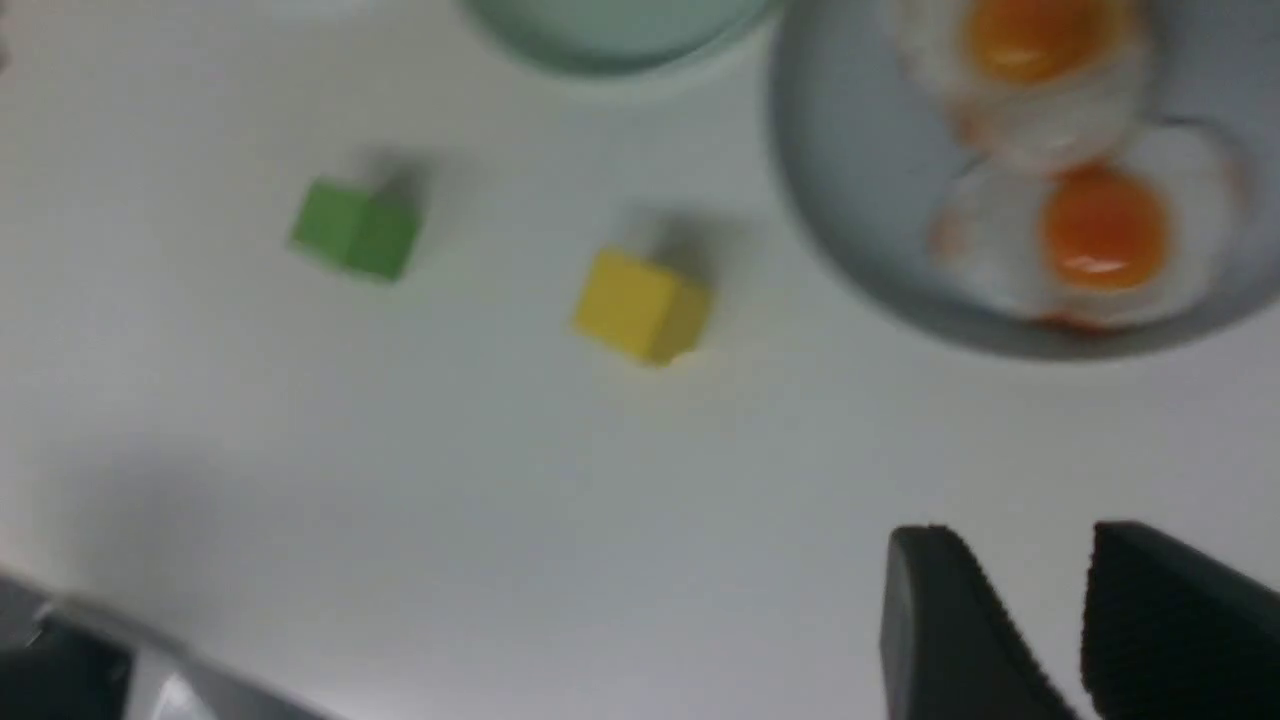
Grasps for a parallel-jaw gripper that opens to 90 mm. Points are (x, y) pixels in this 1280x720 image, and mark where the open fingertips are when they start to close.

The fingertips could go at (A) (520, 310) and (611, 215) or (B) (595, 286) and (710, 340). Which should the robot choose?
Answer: B

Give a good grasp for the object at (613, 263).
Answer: [[615, 372], [709, 267]]

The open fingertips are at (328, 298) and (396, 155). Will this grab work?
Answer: Yes

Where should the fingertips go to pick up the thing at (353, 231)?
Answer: [[359, 294], [361, 179]]

